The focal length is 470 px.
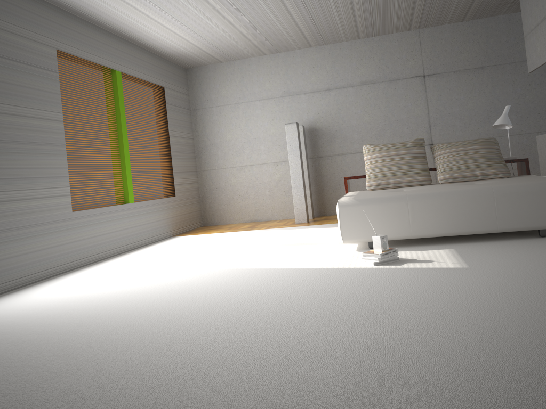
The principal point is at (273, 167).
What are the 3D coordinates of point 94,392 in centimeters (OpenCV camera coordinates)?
(-75, 95, 198)

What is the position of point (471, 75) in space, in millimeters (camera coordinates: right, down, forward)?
(3425, -1580, 8128)

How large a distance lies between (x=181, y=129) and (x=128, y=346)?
6.53 metres

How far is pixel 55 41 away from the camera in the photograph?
5.57 m

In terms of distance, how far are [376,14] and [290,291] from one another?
5300 millimetres

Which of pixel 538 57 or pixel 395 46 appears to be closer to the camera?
pixel 538 57

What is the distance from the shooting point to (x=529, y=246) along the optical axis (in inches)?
157

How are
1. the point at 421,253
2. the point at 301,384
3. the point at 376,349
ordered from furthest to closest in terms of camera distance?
the point at 421,253
the point at 376,349
the point at 301,384

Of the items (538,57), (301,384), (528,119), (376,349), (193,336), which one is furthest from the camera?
(528,119)

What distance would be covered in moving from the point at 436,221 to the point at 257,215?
4921 mm

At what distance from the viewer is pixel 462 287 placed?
298 centimetres

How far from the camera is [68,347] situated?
8.59 ft

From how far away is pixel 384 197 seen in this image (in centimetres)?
462

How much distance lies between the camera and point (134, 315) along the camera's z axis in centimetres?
314

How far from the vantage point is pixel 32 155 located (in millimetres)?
4994

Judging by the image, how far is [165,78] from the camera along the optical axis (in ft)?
27.4

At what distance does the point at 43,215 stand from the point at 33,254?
426mm

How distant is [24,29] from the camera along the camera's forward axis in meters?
5.09

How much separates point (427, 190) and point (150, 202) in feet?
14.3

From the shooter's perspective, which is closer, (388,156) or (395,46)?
(388,156)

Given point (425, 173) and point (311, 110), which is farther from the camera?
point (311, 110)

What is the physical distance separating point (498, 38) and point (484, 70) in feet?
1.88

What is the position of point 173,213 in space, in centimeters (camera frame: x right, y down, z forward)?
(-171, 81, 809)
